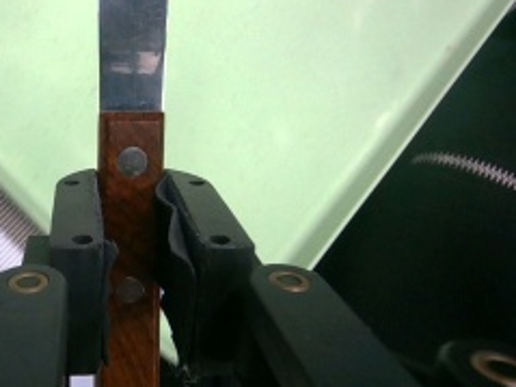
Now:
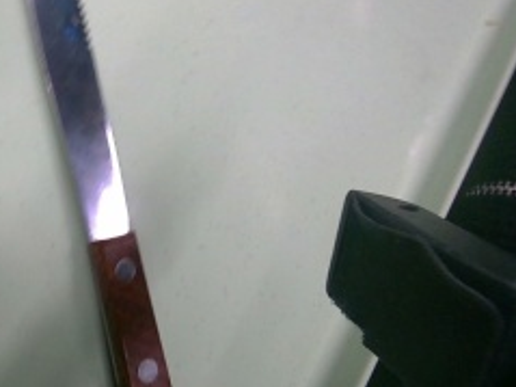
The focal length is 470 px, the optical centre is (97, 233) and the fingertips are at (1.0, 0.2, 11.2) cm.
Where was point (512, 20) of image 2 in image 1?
[464, 47]
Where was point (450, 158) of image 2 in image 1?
[401, 132]
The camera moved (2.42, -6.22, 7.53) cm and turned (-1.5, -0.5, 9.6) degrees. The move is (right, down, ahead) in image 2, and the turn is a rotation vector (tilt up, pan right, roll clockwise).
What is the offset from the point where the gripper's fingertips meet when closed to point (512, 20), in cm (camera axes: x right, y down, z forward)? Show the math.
Match in image 1: (464, 47)
Lens distortion: small
With the camera's turn undone = (464, 47) rotated by (1.5, 0.5, -9.6) degrees = (437, -29)
Disparity in x = 437 - 512 = -75 px
Pixels from centre = 437 - 97 = 340 px
Depth = (focal length * move right - pixels from centre * move ahead) / disparity = (470 * 2.42 - 340 * 7.53) / (-75) = (1137.4 - 2560.2) / (-75) = -1422.8 / (-75) = 19.0 cm
Right of the camera = (x - centre x) * depth / focal length = (512 - 97) * 19.0 / 470 = 16.8 cm
Down from the camera = (y - centre y) * depth / focal length = (20 - 233) * 19.0 / 470 = -8.6 cm
From the fingertips = (right, down, depth) - fingertips = (16.8, -8.6, 19.0) - (1.0, 0.2, 11.2) = (15.8, -8.8, 7.8) cm
Would the fingertips close on that exact spot? no
